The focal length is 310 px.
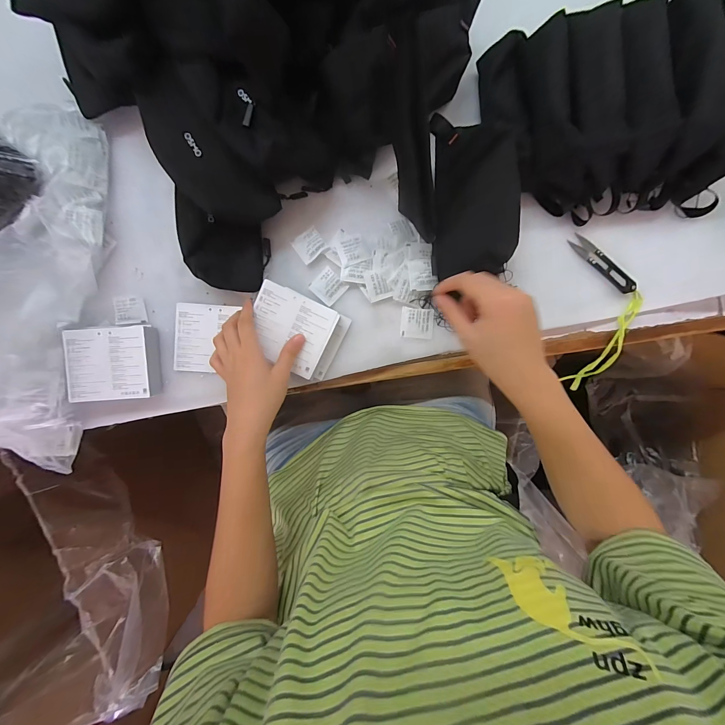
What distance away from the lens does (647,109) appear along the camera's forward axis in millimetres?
321

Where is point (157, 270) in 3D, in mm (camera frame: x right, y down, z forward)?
(-276, -124, 414)

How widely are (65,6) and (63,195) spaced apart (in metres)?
0.18

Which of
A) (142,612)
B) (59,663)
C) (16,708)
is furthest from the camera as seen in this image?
(59,663)

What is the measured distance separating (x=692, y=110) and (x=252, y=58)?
44.7 cm

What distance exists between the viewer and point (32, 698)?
2.420ft

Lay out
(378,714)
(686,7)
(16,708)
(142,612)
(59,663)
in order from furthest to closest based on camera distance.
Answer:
(59,663), (16,708), (142,612), (686,7), (378,714)

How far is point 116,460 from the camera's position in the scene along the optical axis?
709mm

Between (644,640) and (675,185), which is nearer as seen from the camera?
(644,640)

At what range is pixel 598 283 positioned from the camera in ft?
1.31

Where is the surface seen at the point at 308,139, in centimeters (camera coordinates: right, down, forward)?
(-6.3, -26.3, 36.2)

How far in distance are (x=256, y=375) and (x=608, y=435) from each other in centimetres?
93.9

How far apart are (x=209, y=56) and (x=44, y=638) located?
1.53m

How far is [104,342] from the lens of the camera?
1.254ft

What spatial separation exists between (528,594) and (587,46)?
0.53 m

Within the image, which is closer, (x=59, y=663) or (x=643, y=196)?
(x=643, y=196)

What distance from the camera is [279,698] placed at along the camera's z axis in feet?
0.60

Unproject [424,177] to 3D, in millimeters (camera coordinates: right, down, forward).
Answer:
(65, -193, 319)

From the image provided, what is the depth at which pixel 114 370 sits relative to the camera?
38.5 centimetres

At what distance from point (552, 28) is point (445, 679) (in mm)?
592

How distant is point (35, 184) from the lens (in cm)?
37.1

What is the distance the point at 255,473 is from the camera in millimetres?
324

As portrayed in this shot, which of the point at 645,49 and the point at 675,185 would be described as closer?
the point at 645,49
